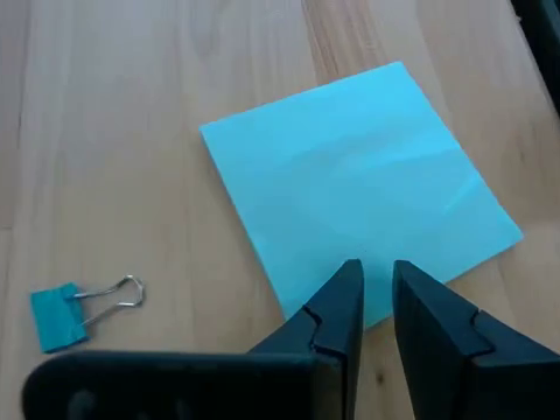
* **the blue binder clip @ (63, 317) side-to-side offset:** left: 75 millimeters
